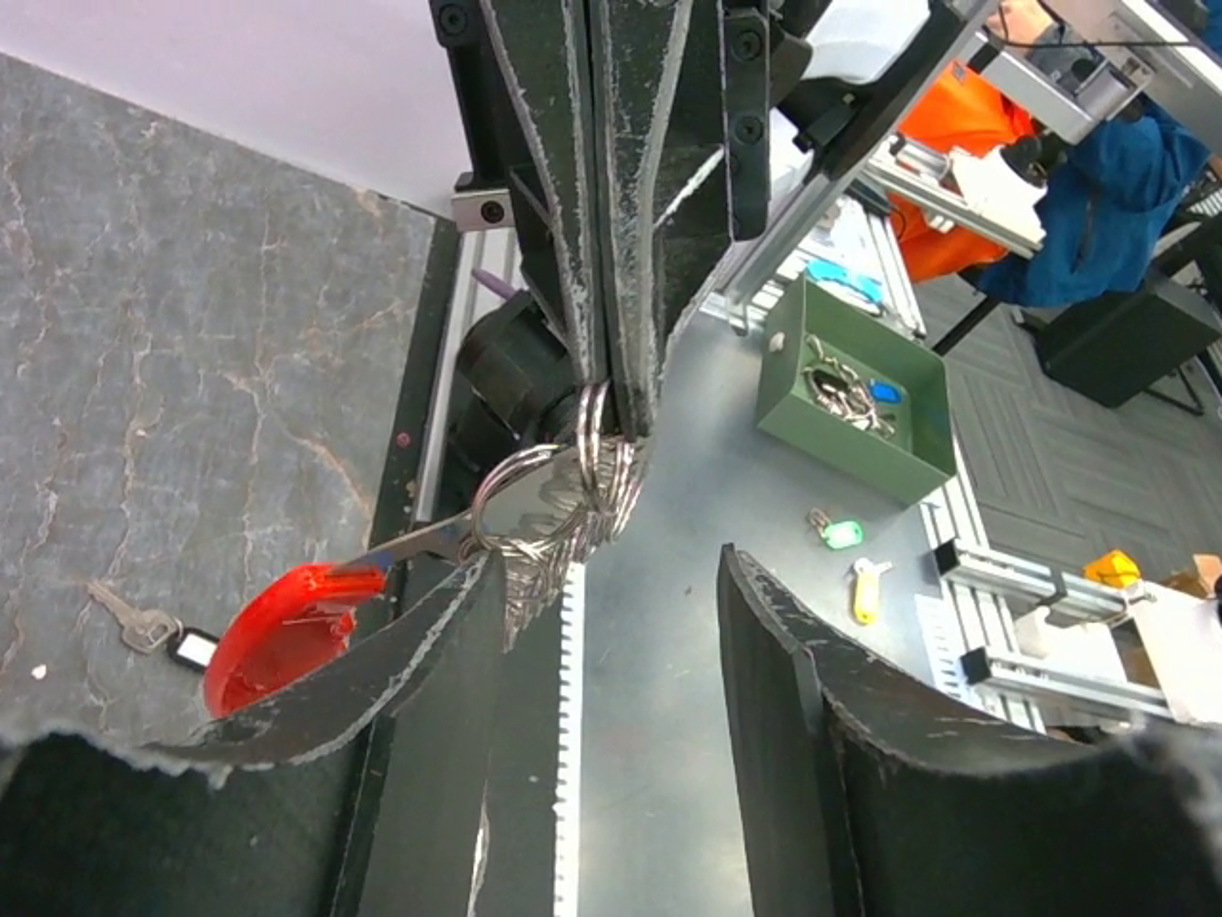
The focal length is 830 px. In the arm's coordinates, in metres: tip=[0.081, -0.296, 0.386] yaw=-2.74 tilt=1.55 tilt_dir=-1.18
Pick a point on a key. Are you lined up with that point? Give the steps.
Key: pixel (149, 629)
Spot straight below the gripper: (311, 913)
Error right in the picture ≈ -0.117 m
Error up in the picture ≈ 0.133 m
Picture right, in the arm's axes = (cos(yaw), sin(yaw)) = (cos(-2.74), sin(-2.74)) = (-0.920, -0.391)
Picture up, in the arm's axes = (-sin(yaw), cos(yaw)) = (0.391, -0.920)
Move = error right × picture right + error up × picture up = -0.117 × (-0.920, -0.391) + 0.133 × (0.391, -0.920) = (0.160, -0.077) m
New position = tip + move = (0.081, -0.296) + (0.160, -0.077) = (0.241, -0.373) m
Length of the move = √(0.160² + (-0.077)²) = 0.178 m
Lined up (within 0.02 m)? 0.178 ≥ 0.02, so no
